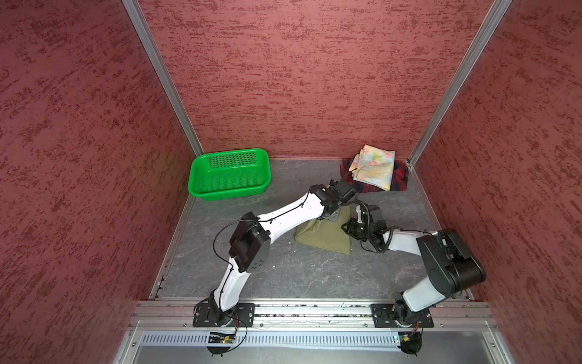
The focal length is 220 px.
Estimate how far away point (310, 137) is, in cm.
115.3
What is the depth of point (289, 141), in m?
1.178
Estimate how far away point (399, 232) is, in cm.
64.8
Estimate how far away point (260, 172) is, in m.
1.174
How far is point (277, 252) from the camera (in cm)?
90.2
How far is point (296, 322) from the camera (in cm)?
74.1
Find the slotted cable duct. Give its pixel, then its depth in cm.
(390, 339), 71.8 cm
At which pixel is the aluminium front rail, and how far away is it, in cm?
(467, 314), 76.9 cm
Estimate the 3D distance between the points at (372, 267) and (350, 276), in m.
0.100
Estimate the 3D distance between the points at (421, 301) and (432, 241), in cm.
21.7
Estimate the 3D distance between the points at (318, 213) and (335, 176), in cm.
59.4
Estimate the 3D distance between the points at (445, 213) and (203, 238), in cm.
108.5
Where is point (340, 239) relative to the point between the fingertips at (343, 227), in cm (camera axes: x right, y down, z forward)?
-2.4, 3.5, -6.9
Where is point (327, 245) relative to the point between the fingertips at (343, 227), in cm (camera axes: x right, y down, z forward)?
-7.9, 6.1, -6.9
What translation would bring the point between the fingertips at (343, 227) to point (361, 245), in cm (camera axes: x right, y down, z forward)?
4.3, 4.4, -12.5
